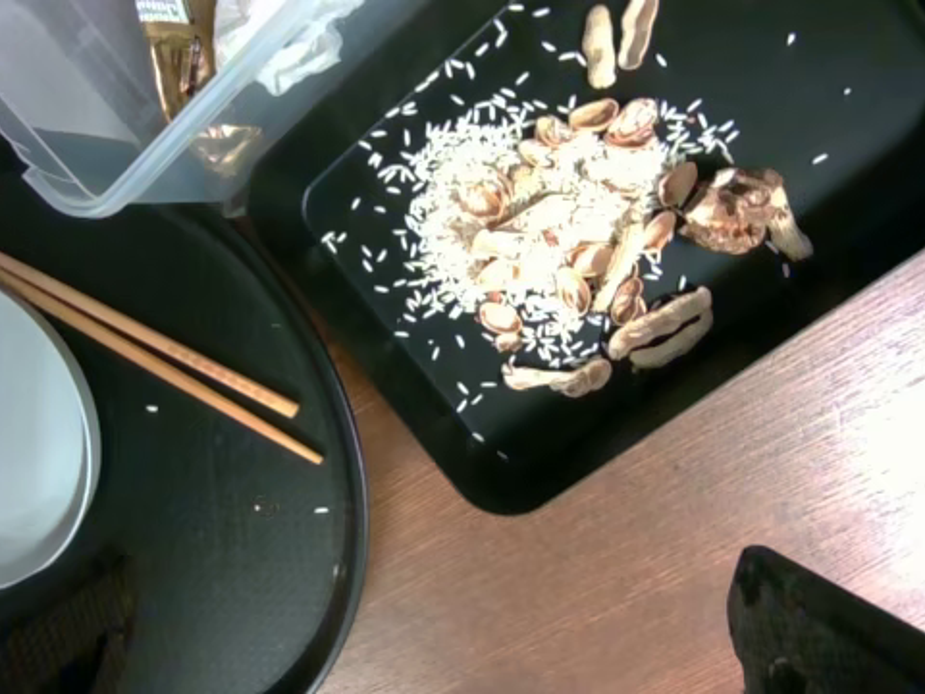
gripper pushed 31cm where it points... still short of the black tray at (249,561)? No.
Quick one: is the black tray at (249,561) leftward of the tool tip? Yes.
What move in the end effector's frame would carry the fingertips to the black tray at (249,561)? 9.9cm left, then 17.5cm down, then 18.7cm forward.
